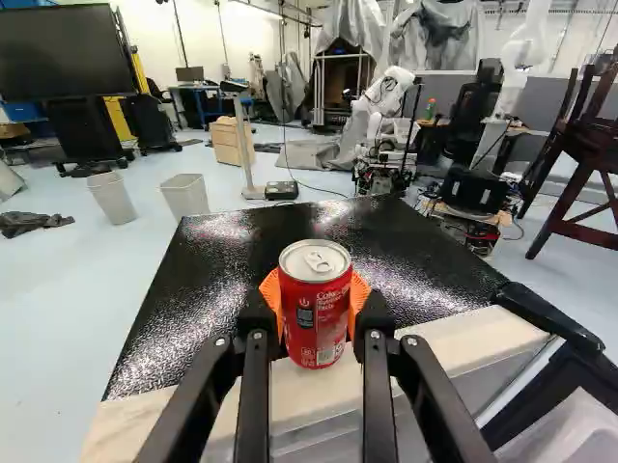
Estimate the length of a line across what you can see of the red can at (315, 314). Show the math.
Real size ≈ 11.4 cm
Edges: (315, 239), (315, 368)
Apparent size = 368 - 239 = 129 px
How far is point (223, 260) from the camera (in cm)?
34.7
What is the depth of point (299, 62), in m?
7.541
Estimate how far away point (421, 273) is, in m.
0.322
